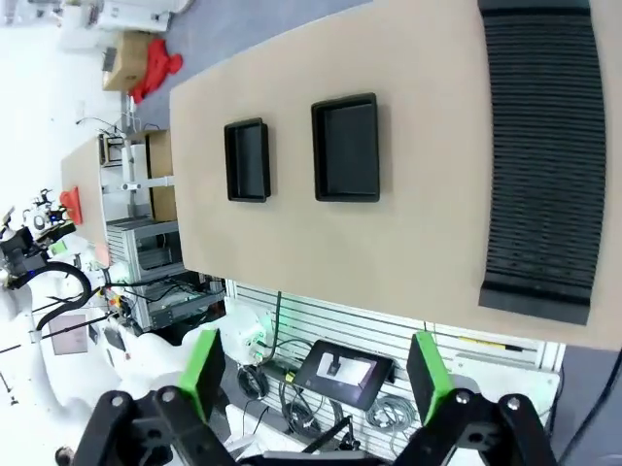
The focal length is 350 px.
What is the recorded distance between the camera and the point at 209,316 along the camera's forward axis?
2596 millimetres

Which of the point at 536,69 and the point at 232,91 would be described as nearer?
the point at 536,69

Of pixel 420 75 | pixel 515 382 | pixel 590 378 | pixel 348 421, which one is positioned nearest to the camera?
pixel 420 75

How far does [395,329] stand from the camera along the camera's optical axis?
79.9 centimetres

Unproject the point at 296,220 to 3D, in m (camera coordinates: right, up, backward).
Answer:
(-0.029, 0.048, -0.754)

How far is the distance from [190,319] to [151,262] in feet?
1.766

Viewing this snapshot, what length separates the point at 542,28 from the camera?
35.0 centimetres

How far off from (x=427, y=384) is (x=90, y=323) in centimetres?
274.6

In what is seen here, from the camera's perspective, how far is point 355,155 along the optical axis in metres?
0.629

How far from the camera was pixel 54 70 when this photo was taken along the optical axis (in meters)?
2.428

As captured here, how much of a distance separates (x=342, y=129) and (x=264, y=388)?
953 mm

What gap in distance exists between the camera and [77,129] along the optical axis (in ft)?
9.056

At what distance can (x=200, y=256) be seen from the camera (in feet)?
3.386

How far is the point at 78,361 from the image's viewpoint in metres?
2.582

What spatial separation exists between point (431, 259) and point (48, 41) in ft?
12.602

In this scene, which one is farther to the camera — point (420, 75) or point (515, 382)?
point (515, 382)

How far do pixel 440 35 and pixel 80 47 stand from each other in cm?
357.9

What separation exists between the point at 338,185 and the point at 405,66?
10.21 inches

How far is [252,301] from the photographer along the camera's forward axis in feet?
3.703

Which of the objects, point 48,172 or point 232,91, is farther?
point 48,172

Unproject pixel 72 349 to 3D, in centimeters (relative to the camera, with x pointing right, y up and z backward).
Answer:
(-210.8, -94.8, -248.0)

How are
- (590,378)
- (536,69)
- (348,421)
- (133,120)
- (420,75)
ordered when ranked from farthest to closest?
(133,120) > (590,378) > (348,421) > (420,75) > (536,69)

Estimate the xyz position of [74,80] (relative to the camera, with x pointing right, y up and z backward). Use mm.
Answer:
(-2339, 1619, -2618)
